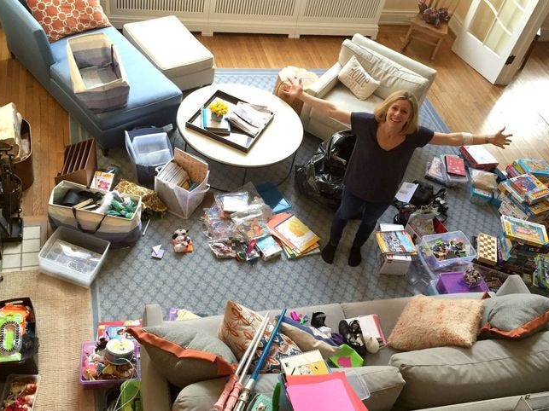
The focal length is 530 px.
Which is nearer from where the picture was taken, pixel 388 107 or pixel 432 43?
pixel 388 107

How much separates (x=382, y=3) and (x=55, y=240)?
388cm

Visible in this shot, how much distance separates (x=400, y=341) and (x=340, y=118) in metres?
1.27

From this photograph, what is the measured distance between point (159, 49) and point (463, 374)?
314cm

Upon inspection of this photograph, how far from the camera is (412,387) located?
2106mm

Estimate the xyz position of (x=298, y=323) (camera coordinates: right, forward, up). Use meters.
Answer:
(0.11, 2.32, -0.52)

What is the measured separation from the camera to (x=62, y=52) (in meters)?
3.76

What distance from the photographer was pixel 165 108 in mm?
3713

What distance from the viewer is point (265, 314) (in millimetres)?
2503

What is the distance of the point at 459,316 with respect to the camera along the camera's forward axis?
7.95 feet

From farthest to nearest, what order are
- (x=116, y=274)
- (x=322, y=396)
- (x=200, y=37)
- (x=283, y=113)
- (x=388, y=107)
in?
(x=200, y=37), (x=283, y=113), (x=116, y=274), (x=388, y=107), (x=322, y=396)

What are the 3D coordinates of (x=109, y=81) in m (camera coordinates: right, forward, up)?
(-1.13, 3.70, 0.86)

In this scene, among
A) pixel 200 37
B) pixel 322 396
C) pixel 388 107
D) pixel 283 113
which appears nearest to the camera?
pixel 322 396

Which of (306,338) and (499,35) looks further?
(499,35)

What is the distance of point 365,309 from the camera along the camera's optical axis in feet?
9.11

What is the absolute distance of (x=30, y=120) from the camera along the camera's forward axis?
3815 mm

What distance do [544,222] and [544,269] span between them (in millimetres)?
585

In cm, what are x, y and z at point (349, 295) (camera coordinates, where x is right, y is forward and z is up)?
(46, 327, -56)

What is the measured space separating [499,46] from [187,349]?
456 cm

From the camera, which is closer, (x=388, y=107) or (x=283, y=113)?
(x=388, y=107)

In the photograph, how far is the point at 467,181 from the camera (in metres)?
4.12

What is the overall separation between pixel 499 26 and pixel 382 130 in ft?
10.3

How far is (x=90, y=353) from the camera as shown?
8.70 feet
